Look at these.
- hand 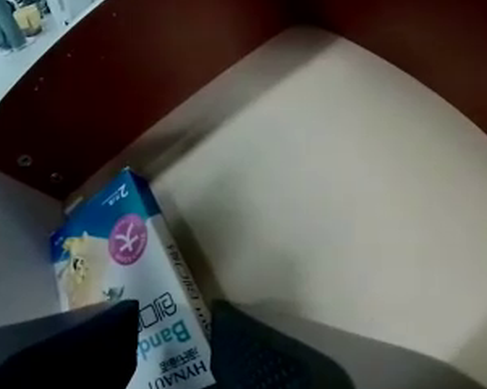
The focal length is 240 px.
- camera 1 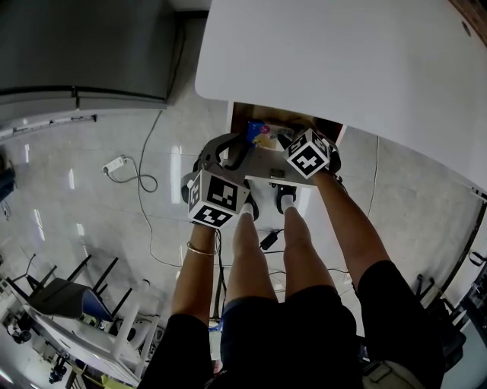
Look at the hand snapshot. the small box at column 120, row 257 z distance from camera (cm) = 13.3
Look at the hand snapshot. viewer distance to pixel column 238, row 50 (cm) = 18.7
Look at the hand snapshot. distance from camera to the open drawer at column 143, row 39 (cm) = 13.3
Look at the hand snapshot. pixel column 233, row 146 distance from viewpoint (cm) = 16.8
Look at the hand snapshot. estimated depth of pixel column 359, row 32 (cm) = 15.7
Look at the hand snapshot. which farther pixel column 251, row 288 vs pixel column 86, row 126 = pixel column 86, row 126
